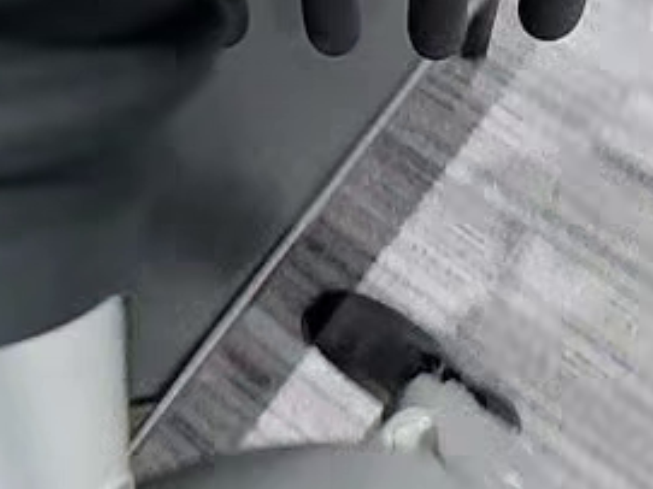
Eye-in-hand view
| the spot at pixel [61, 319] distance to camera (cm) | 7.1 |
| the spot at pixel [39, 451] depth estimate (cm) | 7.7 |
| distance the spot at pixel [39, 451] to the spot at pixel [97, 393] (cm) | 0.7 |
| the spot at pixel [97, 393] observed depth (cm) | 7.9 |
